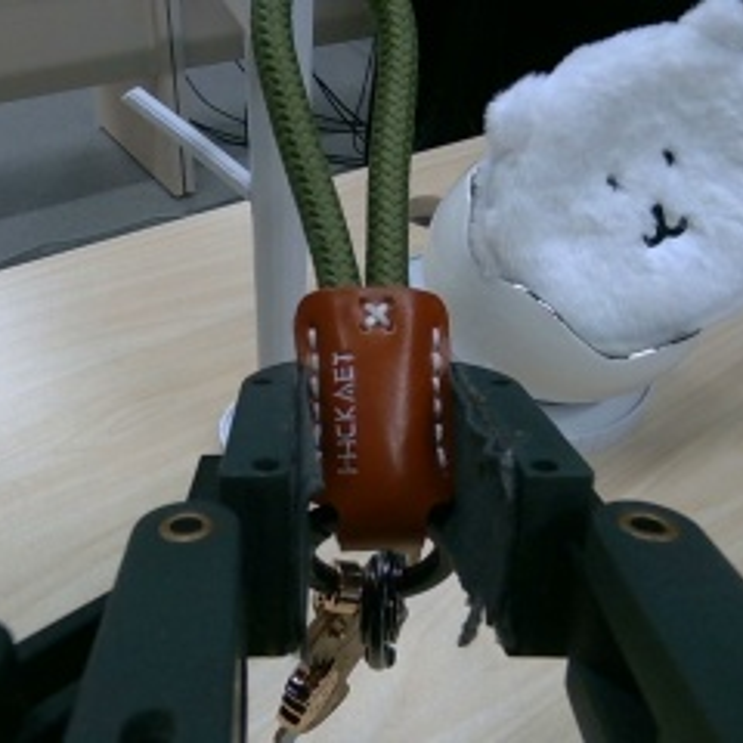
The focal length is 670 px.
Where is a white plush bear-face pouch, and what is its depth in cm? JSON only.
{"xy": [642, 181], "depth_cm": 27.8}
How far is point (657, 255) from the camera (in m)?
0.280
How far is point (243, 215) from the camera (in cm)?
48.6
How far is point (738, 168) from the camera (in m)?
0.277
